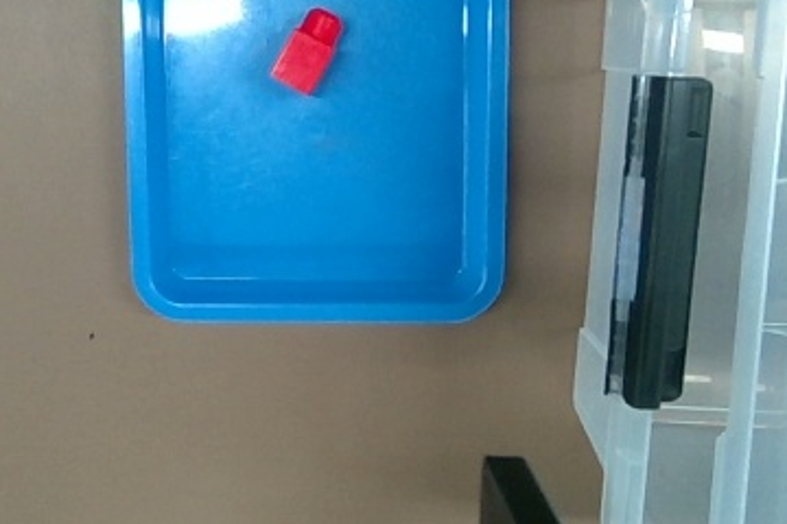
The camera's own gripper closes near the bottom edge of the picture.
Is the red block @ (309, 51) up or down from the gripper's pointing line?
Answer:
Up.
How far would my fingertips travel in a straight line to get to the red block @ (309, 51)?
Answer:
44.4 centimetres.
